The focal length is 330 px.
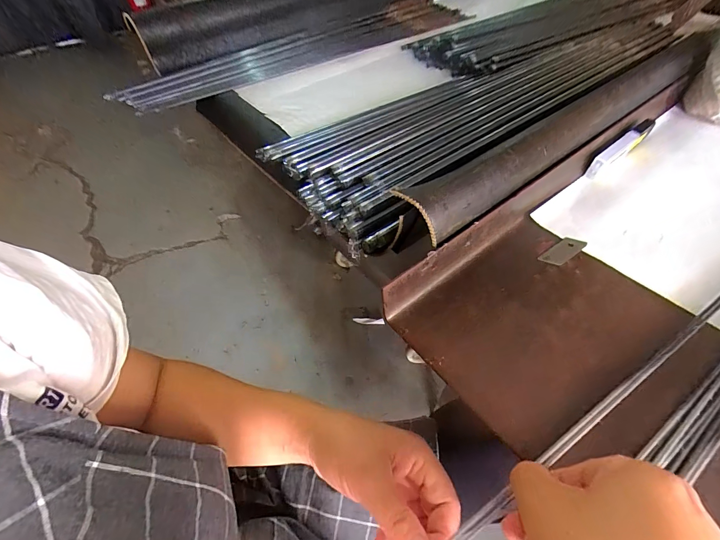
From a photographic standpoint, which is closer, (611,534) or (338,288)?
(611,534)

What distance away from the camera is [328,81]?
0.562 meters

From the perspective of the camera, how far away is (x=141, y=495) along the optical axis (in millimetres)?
180

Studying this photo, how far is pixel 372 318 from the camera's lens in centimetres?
116.2

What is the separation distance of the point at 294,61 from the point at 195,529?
2.165ft

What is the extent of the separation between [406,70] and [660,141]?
0.411 metres

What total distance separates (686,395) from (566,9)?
68.9 cm

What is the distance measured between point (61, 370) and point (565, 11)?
860 mm

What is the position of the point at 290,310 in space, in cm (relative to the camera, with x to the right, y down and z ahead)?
(-29.4, 17.2, 138.8)

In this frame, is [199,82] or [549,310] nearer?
[549,310]

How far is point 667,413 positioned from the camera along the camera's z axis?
0.702 ft

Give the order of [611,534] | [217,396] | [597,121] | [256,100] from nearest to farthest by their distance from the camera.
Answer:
[611,534] < [217,396] < [597,121] < [256,100]

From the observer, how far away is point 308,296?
4.527ft

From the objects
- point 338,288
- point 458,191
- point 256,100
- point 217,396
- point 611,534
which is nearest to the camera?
point 611,534

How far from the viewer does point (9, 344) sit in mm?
167

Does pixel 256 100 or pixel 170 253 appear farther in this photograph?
pixel 170 253

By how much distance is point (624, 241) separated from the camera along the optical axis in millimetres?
307

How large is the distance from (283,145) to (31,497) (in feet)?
1.295

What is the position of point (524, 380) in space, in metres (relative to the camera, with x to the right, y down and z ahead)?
(0.116, 0.078, 0.233)

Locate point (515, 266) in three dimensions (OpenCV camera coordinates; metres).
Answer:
(0.138, -0.003, 0.294)

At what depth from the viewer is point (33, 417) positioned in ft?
0.520

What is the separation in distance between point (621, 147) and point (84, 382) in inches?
20.98

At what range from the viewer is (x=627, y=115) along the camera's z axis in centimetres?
37.4
